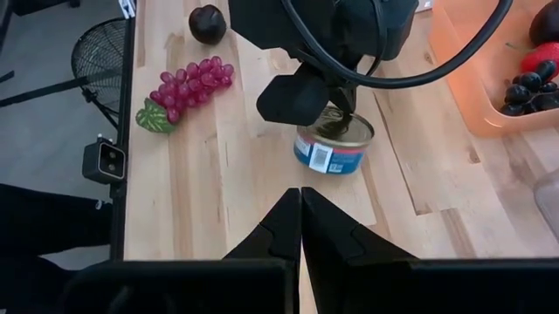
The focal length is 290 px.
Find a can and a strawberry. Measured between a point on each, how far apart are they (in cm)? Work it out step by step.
Can: pixel (333, 142), depth ≈ 28.6 cm
Strawberry: pixel (530, 61), depth ≈ 32.7 cm
Difference across the image ≈ 25.7 cm
Depth difference = 32.7 − 28.6 = 4.1 cm
Straight-line distance = √(difference across the image² + depth difference²) = √(25.7² + 4.1²) = 26.0 cm
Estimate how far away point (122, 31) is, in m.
0.99
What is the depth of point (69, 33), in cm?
194.9
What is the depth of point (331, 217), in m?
0.08
